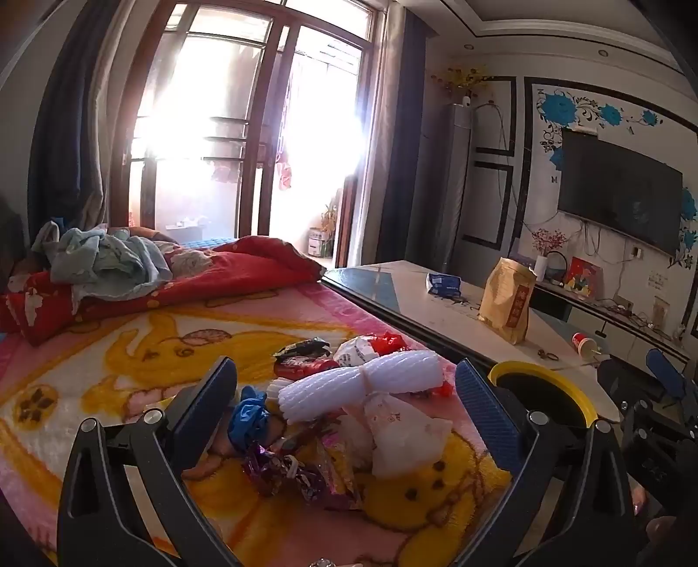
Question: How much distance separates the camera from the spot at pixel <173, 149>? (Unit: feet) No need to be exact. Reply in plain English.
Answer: The depth is 4 ft.

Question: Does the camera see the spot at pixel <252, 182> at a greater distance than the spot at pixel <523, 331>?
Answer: yes

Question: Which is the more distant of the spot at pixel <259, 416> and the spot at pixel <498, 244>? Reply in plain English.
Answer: The spot at pixel <498, 244> is further away.

